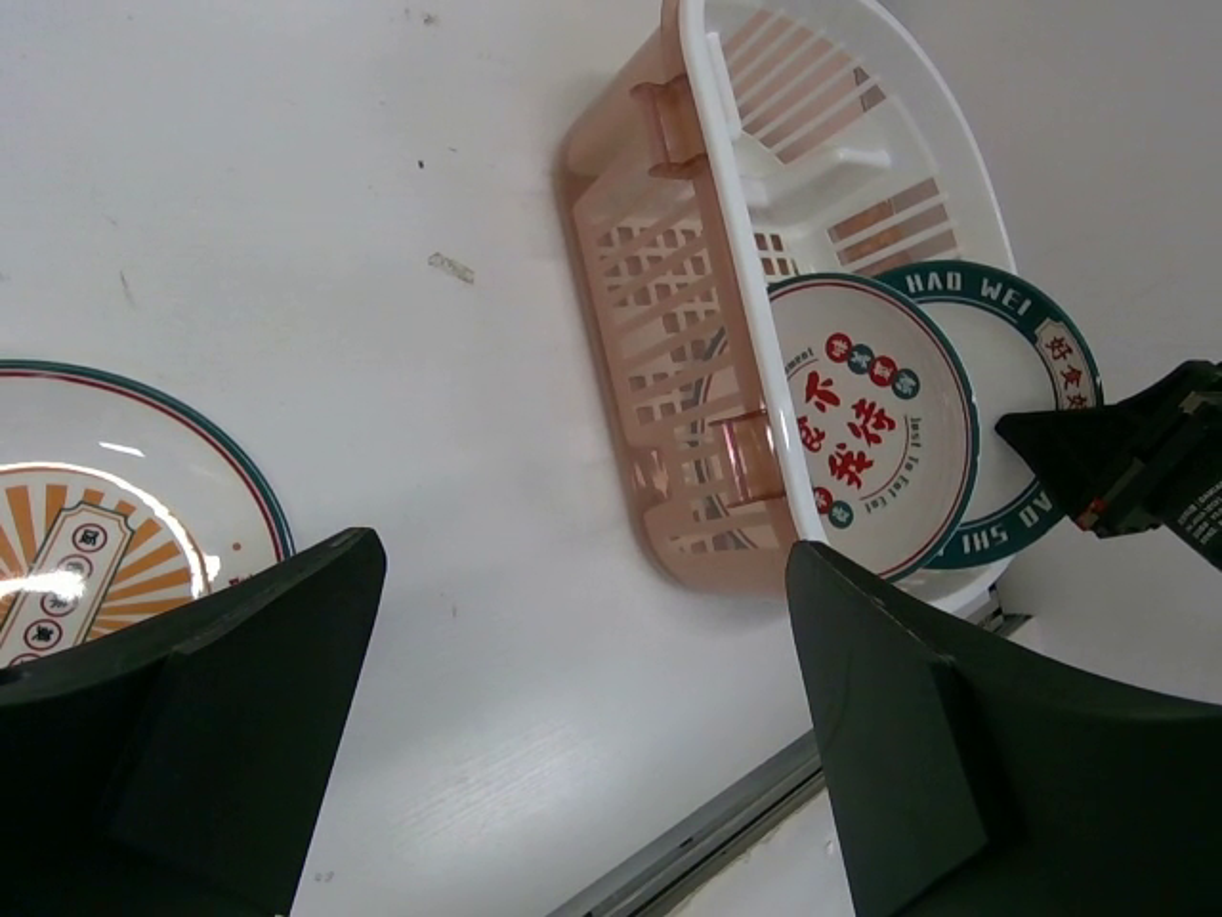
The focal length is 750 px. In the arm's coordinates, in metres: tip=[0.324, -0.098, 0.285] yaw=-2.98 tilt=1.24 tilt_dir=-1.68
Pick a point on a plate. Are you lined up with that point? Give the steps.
Plate: at (1028, 362)
Where the gripper would land if it went straight down: (254, 612)
Error right in the picture ~ 0.376 m
Error up in the picture ~ 0.161 m
Picture right, in the arm's axes = (cos(yaw), sin(yaw)) = (cos(-2.98), sin(-2.98)) = (-0.987, -0.161)
Picture up, in the arm's axes = (-sin(yaw), cos(yaw)) = (0.161, -0.987)
Move = error right * picture right + error up * picture up = 0.376 * (-0.987, -0.161) + 0.161 * (0.161, -0.987) = (-0.345, -0.219) m
Target = tip + move = (0.324, -0.098) + (-0.345, -0.219) = (-0.021, -0.317) m
Distance to move = sqrt((-0.345)**2 + (-0.219)**2) = 0.409 m
Lined up (within 0.02 m)? 0.409 >= 0.02, so no
